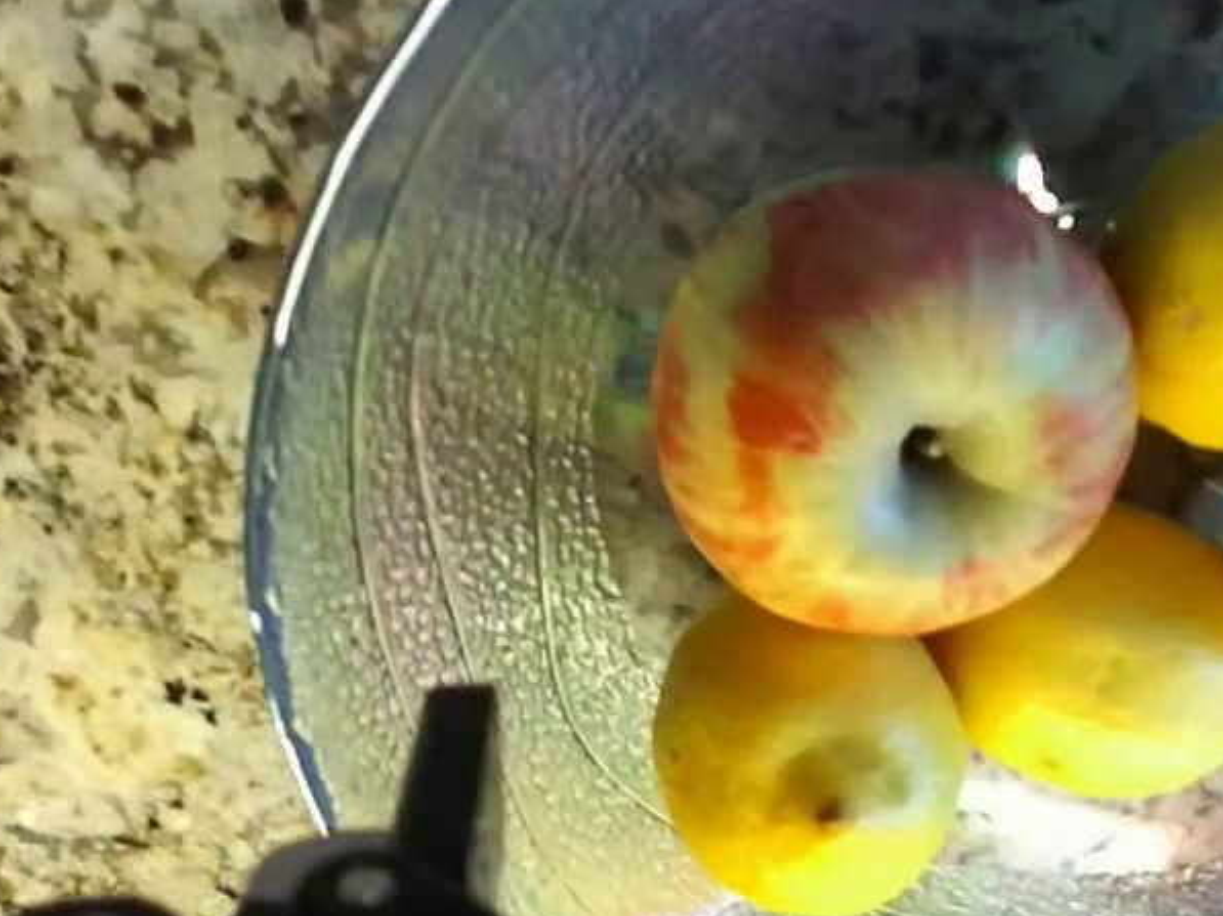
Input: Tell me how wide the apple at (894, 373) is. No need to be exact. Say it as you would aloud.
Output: seventy-nine millimetres
